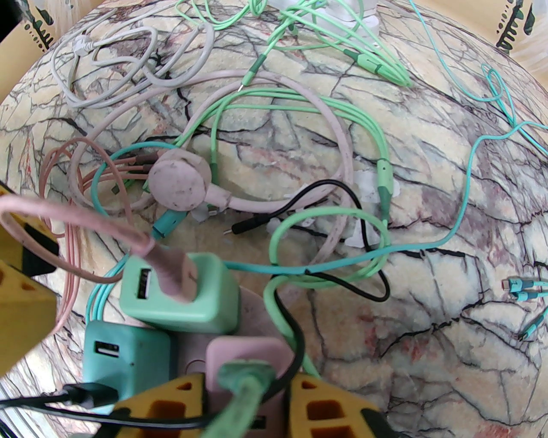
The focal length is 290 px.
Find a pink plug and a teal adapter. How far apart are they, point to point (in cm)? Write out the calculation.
Pink plug: pixel (176, 271), depth ~ 7.8 cm
Teal adapter: pixel (130, 359), depth ~ 8.8 cm
Difference in the image plane ~ 4.2 cm
Depth difference = 8.8 - 7.8 = 1.0 cm
Straight-line distance = sqrt(difference in the image plane**2 + depth difference**2) = sqrt(4.2**2 + 1.0**2) = 4.3 cm
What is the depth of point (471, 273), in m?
0.148
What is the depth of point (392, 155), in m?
0.186
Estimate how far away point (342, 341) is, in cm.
15.1
